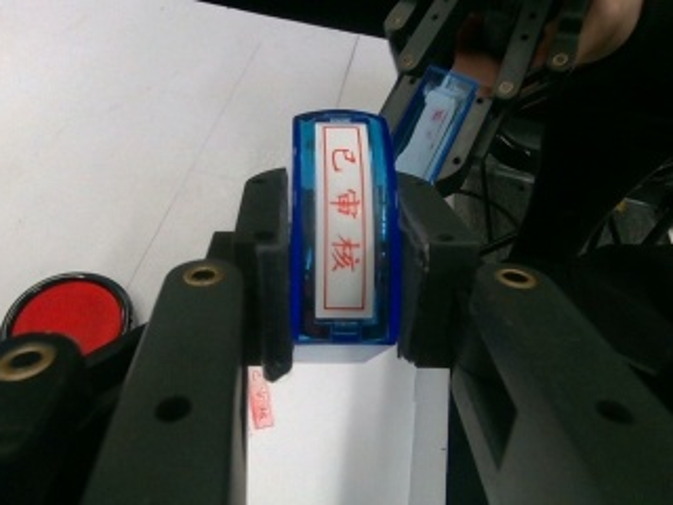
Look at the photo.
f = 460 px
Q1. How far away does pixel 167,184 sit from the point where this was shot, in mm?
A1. 322mm.

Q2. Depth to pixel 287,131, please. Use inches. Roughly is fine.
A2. 15in.

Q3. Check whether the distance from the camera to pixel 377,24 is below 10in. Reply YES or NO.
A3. NO.

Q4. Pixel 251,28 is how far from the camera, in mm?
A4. 460mm.

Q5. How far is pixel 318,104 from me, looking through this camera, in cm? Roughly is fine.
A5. 40cm.

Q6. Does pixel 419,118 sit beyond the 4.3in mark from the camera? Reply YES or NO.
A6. YES.

